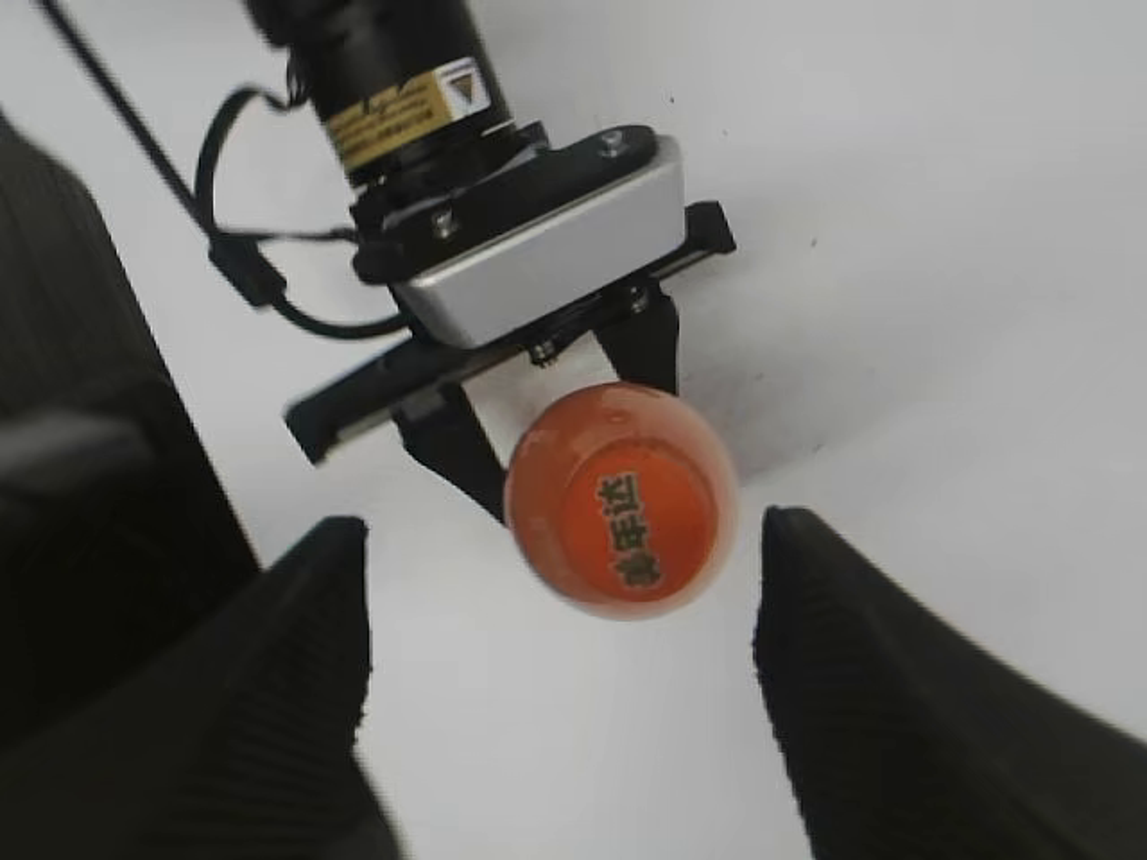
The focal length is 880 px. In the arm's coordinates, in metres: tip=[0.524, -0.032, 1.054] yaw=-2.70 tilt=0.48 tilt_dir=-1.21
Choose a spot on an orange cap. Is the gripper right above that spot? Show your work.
Orange cap: at (622, 484)
Spot straight below the gripper: (553, 537)
Gap right in the image ≈ 0.013 m
Gap up in the image ≈ 0.011 m
Image right, in the arm's axes = (cos(yaw), sin(yaw)) = (cos(-2.70), sin(-2.70)) = (-0.904, -0.427)
Image up, in the arm's axes = (-sin(yaw), cos(yaw)) = (0.427, -0.904)
Move = gap right × image right + gap up × image up = 0.013 × (-0.904, -0.427) + 0.011 × (0.427, -0.904) = (-0.007, -0.015) m
Goal = tip + move = (0.524, -0.032) + (-0.007, -0.015) = (0.517, -0.047) m
Distance to move = √((-0.007)² + (-0.015)²) = 0.017 m
Lined up (within 0.02 m)? 0.017 < 0.02, so yes
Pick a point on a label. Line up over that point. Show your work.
Label: at (396, 117)
Spot straight below the gripper: (553, 537)
Gap right in the image ≈ -0.040 m
Gap up in the image ≈ 0.112 m
Image right, in the arm's axes = (cos(yaw), sin(yaw)) = (cos(-2.70), sin(-2.70)) = (-0.904, -0.427)
Image up, in the arm's axes = (-sin(yaw), cos(yaw)) = (0.427, -0.904)
Move = gap right × image right + gap up × image up = -0.040 × (-0.904, -0.427) + 0.112 × (0.427, -0.904) = (0.084, -0.084) m
Goal = tip + move = (0.524, -0.032) + (0.084, -0.084) = (0.608, -0.116) m
Distance to move = √(0.084² + (-0.084)²) = 0.119 m
Lined up already (within 0.02 m)? 0.119 ≥ 0.02, so no
